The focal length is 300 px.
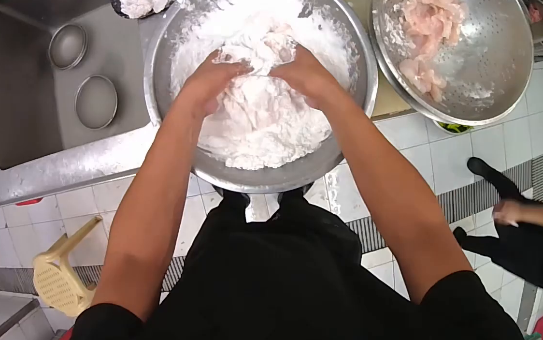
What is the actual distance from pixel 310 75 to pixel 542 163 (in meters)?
2.228

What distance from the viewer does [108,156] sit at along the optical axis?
0.548 meters

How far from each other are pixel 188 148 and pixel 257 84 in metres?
0.158

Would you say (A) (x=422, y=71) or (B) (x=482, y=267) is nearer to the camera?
(A) (x=422, y=71)

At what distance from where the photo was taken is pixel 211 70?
1.333 ft

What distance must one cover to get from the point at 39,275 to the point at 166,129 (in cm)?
126.1

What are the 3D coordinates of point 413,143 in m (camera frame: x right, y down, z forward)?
(0.753, -0.132, 1.455)

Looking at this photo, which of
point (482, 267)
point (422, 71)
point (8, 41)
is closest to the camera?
point (422, 71)

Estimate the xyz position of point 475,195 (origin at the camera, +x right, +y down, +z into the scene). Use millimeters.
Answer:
(1249, 180, 1511)

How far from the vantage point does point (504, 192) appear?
1.108 meters

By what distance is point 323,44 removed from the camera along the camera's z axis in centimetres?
50.9

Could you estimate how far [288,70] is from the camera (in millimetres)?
423

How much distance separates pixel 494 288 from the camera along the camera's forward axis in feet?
5.401

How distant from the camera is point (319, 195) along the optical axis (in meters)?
1.481

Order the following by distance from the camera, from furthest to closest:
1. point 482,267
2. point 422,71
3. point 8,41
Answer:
point 482,267
point 8,41
point 422,71

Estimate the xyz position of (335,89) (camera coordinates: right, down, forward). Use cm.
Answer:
(8.9, -11.2, 40.0)

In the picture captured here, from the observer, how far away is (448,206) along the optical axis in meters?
1.576

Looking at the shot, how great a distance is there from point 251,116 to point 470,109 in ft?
1.284

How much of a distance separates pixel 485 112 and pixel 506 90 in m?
0.073

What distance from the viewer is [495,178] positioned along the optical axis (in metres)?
1.223

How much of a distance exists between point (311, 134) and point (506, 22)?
1.534 feet
